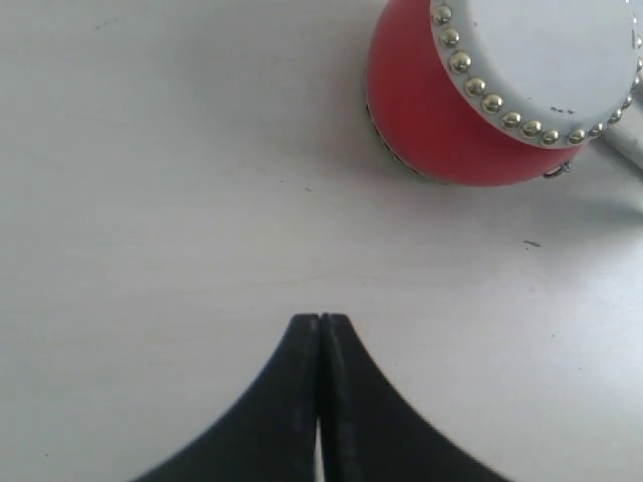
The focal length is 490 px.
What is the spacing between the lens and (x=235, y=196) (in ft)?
0.951

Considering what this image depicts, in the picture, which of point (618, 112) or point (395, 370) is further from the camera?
point (395, 370)

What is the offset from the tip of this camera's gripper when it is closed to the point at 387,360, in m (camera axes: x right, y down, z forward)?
(0.040, 0.054, 0.181)

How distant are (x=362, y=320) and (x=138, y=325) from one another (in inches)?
5.02

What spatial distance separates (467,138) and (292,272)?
0.123m

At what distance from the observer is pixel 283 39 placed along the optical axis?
31.6 cm

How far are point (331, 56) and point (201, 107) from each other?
0.092m

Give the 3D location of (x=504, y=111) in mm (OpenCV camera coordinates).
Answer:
(86, -49, 230)

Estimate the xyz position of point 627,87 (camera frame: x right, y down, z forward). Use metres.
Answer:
(0.154, -0.066, 0.250)

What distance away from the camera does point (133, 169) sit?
276 millimetres

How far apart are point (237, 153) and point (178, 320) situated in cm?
10.2

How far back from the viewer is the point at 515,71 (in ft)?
0.752

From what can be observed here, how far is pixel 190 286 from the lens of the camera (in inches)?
10.80

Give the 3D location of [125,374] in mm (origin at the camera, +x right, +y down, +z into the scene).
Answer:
(-100, 80, 258)

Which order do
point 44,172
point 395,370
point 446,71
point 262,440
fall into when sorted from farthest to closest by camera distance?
point 395,370
point 44,172
point 446,71
point 262,440

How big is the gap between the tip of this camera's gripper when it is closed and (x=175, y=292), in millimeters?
172

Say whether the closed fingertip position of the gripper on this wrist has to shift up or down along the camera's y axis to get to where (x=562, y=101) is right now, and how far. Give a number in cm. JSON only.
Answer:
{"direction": "up", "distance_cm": 8.7}

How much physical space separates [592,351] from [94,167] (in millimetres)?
341

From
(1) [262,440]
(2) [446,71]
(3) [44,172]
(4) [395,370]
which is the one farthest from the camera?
(4) [395,370]

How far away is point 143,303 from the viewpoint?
0.266 m

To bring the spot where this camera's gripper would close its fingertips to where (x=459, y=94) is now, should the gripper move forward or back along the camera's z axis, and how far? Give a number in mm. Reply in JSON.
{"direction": "forward", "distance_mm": 116}

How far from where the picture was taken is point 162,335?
0.266m

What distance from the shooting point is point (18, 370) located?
24.4 cm

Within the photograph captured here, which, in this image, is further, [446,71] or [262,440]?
[446,71]

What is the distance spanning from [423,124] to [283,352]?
0.195 metres

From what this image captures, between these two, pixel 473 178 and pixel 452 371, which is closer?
pixel 473 178

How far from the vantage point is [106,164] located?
0.893ft
